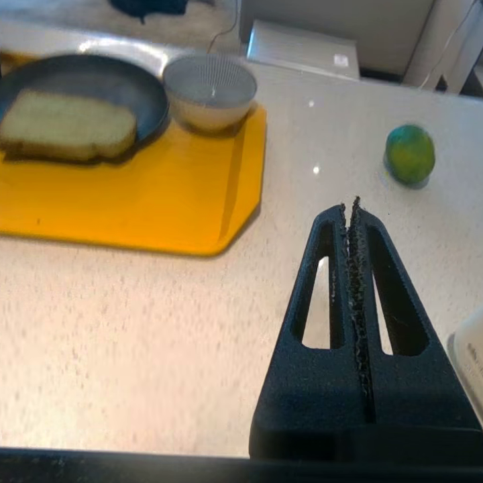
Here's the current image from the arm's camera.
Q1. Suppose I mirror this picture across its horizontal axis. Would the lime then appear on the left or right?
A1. Right

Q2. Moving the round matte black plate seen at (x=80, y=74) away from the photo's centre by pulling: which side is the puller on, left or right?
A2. Left

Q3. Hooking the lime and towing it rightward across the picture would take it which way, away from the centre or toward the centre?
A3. Away from the centre

